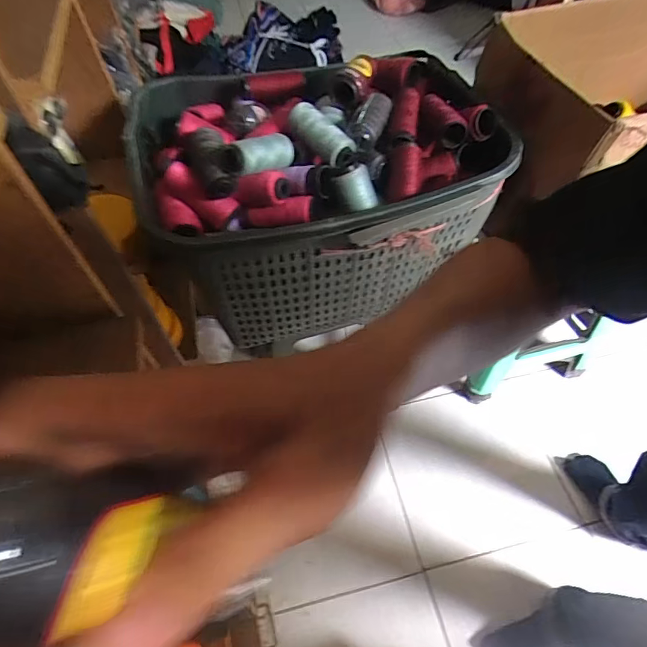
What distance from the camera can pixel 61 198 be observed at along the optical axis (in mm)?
512

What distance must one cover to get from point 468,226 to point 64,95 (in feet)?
2.268

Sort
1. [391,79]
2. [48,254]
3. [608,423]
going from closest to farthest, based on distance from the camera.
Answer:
[48,254] < [391,79] < [608,423]

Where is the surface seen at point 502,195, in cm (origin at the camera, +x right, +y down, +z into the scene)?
(27.9, -20.0, 70.5)

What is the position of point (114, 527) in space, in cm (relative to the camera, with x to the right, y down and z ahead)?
(-5.5, 5.4, 12.0)

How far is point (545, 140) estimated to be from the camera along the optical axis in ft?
2.182

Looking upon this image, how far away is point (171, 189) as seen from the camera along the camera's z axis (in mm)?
627

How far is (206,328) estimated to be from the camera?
4.088 feet

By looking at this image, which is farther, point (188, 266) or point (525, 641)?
point (525, 641)

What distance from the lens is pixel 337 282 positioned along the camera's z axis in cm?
69.4

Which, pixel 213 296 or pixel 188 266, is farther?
pixel 213 296

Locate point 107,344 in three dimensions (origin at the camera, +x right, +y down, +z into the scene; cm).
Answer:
(-32.0, 3.2, 66.7)

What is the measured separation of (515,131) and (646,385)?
32.10 inches

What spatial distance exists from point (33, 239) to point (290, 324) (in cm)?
38.8

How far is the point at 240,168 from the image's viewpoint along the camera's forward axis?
23.39 inches

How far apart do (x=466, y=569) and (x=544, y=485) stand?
0.284m

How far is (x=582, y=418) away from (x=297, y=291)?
0.874 metres

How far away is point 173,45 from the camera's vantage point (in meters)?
1.281

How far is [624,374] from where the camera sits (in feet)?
3.717

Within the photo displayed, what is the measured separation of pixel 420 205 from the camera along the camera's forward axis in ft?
1.966

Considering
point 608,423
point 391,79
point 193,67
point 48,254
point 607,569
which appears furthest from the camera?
point 193,67

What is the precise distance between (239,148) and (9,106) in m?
0.243

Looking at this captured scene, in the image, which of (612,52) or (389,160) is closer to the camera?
(389,160)
